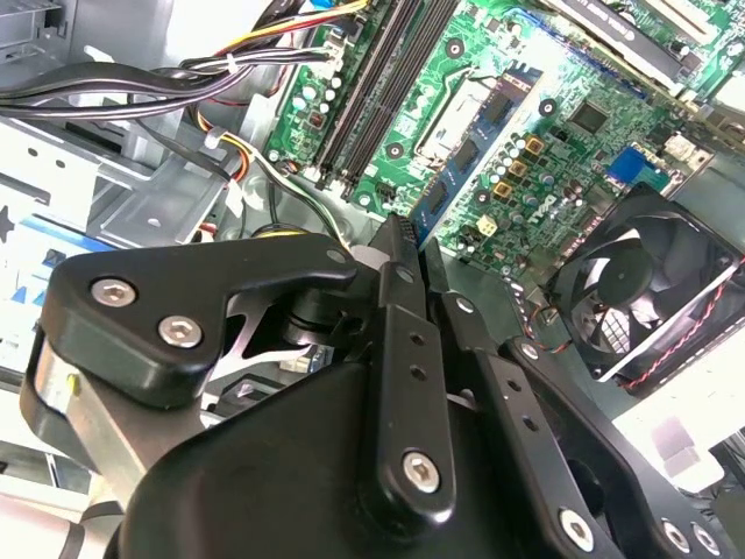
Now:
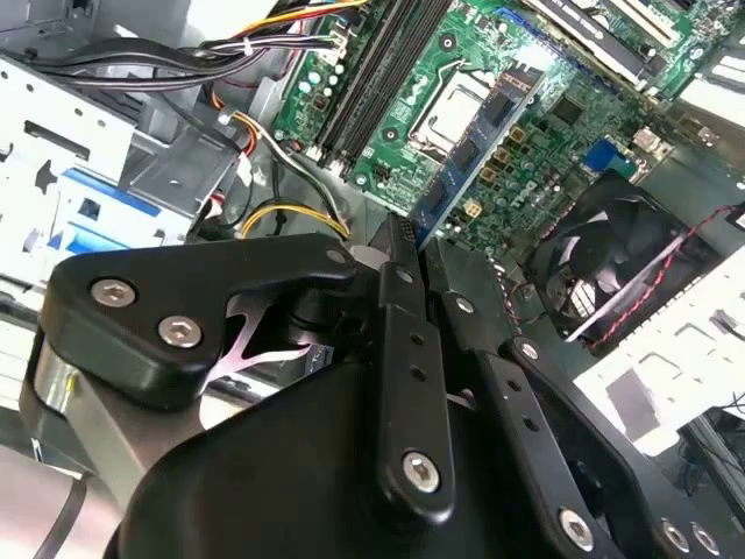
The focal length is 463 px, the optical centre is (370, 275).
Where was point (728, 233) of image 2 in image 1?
out of view
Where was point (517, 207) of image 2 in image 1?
[535, 223]
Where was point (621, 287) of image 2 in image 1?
[661, 319]
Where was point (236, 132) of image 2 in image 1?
[227, 155]
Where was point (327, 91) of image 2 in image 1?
[324, 107]
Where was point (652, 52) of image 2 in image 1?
[685, 50]
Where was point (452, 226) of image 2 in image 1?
[465, 246]
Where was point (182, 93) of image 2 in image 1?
[163, 118]
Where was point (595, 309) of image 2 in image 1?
[631, 343]
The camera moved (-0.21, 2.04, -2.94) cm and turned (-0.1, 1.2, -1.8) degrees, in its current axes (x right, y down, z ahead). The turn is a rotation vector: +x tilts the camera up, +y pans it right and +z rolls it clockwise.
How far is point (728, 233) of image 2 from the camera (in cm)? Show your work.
Same point in image 1: out of view, so can't triangulate
Depth ≈ 24.3 cm
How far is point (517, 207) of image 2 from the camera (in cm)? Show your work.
Same point in image 1: (535, 223)
Lens distortion: small
Corrected for the turn = (535, 223) rotated by (0.1, -1.2, 1.8) degrees = (526, 228)
Shift in y = 228 - 207 = 21 px
Pixels from centre = 228 - 275 = -47 px
Depth = (focal length × move down - pixels from centre × move ahead) / shift = (463 × 2.04 - (-47) × (-2.94)) / 21 = (944.52 - 138.18) / 21 = 806.34 / 21 = 38.4 cm
